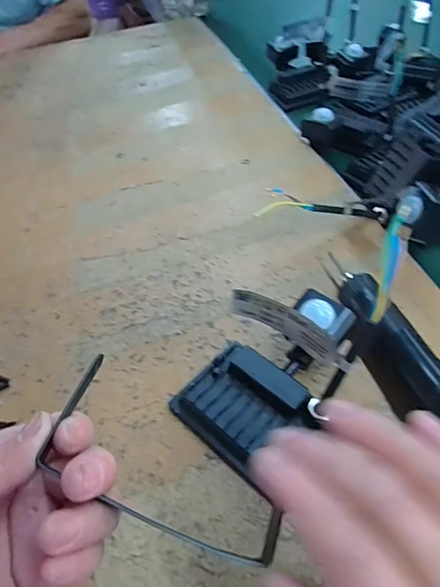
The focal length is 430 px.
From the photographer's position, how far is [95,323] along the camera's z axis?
37.4 cm

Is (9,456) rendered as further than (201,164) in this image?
No

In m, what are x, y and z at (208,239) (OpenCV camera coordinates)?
(-0.012, -0.054, 0.435)

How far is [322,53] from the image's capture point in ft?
2.257

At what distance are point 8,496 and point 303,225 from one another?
0.343 meters

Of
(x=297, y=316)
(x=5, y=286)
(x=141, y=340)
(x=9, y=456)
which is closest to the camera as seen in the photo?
(x=9, y=456)

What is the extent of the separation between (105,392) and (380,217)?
1.015 ft

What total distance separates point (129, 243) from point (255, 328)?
6.47 inches

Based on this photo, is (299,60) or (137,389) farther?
(299,60)

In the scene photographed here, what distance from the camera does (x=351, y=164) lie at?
0.516m

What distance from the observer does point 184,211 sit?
0.465 m

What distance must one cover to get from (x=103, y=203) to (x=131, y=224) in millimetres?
56

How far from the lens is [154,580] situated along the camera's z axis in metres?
0.249

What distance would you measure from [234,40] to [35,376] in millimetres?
925

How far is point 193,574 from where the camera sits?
0.820 feet

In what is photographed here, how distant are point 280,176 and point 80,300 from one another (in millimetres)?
257

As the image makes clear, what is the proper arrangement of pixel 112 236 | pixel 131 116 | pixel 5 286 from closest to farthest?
pixel 5 286
pixel 112 236
pixel 131 116

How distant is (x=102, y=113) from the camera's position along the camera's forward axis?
2.036ft

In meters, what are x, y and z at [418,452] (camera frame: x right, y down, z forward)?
(0.068, 0.055, 0.150)

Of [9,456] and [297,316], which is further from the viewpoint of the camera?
[297,316]

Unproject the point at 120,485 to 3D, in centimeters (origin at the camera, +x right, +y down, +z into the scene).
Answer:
(-6.5, 12.5, 28.4)

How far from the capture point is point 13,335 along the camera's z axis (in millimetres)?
370

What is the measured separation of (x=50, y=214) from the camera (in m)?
0.474
